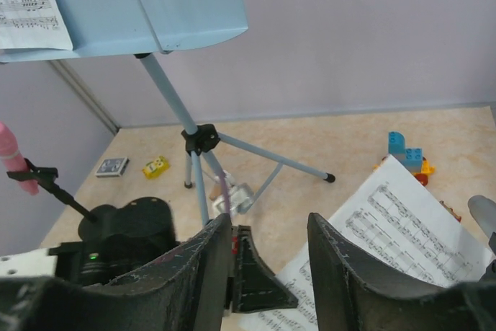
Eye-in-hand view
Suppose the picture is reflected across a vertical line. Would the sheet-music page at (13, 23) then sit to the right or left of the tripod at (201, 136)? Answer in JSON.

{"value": "right"}

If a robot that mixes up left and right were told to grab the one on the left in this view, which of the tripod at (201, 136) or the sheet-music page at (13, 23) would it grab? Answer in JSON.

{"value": "the tripod"}

